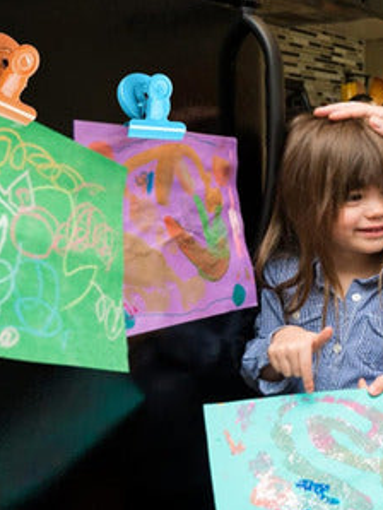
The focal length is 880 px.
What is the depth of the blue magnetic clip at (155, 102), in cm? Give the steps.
Edge pixels: (121, 80), (184, 136)
True size ≈ 8.6 cm
Size in the image = √((184 - 121)² + (136 - 80)²) = 84 px
Distance from the camera = focal length · true size / size in the image = 880 · 8.6 / 84 = 90.1 cm
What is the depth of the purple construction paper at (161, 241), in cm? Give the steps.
Edge pixels: (88, 120), (140, 335)
True size ≈ 24.0 cm
Size in the image = √((140 - 88)² + (335 - 120)²) = 221 px
Distance from the camera = focal length · true size / size in the image = 880 · 24.0 / 221 = 95.6 cm
